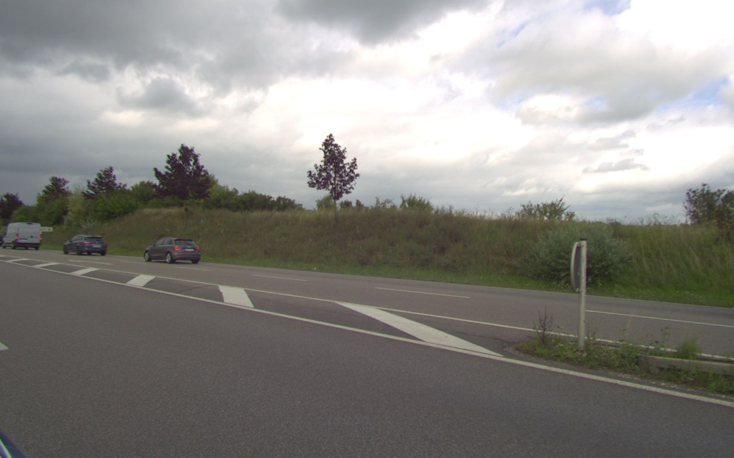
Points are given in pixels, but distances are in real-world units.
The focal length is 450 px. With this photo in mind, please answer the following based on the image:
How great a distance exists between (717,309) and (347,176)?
21.5m

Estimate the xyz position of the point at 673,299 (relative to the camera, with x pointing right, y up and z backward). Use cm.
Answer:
(845, -190, -1268)

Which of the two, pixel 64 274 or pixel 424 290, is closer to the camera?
pixel 424 290

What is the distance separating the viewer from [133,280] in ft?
45.1

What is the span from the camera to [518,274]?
1845 centimetres

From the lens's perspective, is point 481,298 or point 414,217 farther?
point 414,217

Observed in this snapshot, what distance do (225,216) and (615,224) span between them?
30465 mm

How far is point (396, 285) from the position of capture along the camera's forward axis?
50.1ft

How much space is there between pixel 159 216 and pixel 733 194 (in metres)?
48.5

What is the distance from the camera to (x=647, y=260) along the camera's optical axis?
16.7 meters

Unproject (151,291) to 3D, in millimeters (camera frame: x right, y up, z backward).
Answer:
(-5363, -1504, -11277)

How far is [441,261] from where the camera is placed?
70.0ft

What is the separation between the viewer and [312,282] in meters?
15.3

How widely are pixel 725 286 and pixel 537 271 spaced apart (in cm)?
578

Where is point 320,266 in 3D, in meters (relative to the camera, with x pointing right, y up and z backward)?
(-2.54, -2.01, -25.02)

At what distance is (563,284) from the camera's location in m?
16.6

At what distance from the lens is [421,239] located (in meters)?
23.7

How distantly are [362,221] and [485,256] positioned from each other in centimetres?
1012

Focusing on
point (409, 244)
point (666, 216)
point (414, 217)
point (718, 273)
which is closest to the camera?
point (718, 273)

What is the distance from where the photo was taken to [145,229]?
1794 inches

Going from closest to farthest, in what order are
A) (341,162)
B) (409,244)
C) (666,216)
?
(666,216), (409,244), (341,162)

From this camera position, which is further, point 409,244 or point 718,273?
point 409,244

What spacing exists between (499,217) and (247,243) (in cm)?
1787
